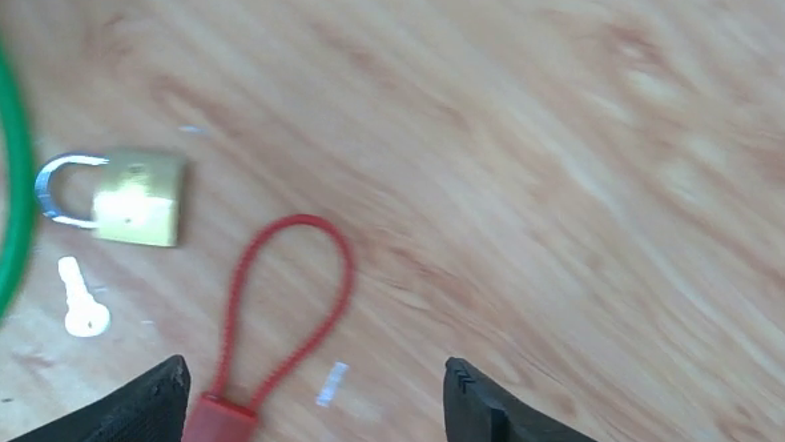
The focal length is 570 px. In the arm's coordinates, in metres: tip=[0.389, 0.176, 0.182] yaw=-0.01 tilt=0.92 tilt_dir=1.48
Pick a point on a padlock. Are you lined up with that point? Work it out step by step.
Padlock: at (136, 203)
Spot straight below the gripper: (301, 345)
Offset right in the image: about -0.084 m
Offset up in the image: about 0.073 m
Image right, in the arm's axes = (cos(yaw), sin(yaw)) = (cos(-0.01), sin(-0.01)) = (1.000, -0.010)
Image up, in the arm's axes = (-sin(yaw), cos(yaw)) = (0.010, 1.000)
Move = offset right * image right + offset up * image up = -0.084 * (1.000, -0.010) + 0.073 * (0.010, 1.000) = (-0.083, 0.074) m
Goal = tip + move = (0.389, 0.176) + (-0.083, 0.074) = (0.306, 0.250) m
Distance to move = sqrt((-0.083)^2 + 0.074^2) = 0.111 m
Lined up (within 0.02 m)? 0.111 >= 0.02, so no
